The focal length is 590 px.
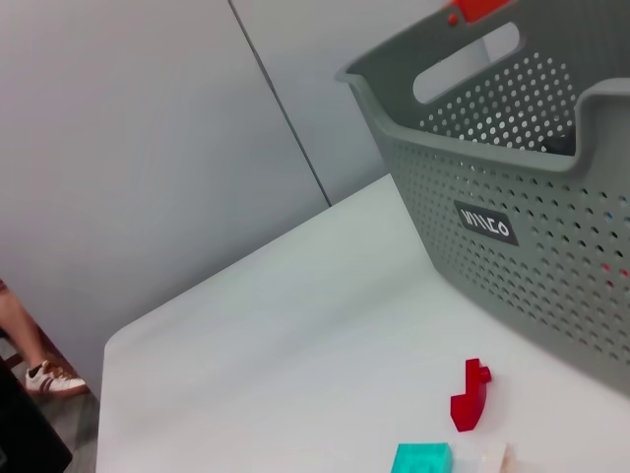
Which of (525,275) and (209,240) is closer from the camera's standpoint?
(525,275)

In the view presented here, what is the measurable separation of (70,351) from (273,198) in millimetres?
327

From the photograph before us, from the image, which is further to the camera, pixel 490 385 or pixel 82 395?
pixel 82 395

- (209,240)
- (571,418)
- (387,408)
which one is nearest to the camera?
(571,418)

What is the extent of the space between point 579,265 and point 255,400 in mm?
294

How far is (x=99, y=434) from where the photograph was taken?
1.843 ft

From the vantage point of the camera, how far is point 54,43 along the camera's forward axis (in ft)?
2.14

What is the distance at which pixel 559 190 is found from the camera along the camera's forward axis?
27.0 cm

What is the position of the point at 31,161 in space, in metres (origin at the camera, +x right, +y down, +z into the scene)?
(-0.330, -0.090, 0.686)

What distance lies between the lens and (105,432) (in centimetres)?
55.8

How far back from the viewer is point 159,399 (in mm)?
562

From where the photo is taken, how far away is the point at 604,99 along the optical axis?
0.21 m

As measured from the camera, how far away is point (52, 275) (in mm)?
736

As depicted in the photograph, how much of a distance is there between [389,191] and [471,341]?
326 mm

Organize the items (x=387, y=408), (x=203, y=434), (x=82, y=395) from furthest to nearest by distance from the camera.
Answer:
(x=82, y=395), (x=203, y=434), (x=387, y=408)

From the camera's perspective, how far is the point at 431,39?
1.609 ft

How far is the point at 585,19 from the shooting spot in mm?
512

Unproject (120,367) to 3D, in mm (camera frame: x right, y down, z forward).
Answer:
(-219, 139, 658)

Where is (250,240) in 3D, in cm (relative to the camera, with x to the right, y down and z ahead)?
(-9.4, 0.1, 79.2)

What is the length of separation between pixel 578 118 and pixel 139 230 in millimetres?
614

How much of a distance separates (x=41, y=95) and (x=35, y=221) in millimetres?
147

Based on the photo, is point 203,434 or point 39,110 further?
point 39,110

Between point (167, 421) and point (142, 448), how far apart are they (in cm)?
3.0
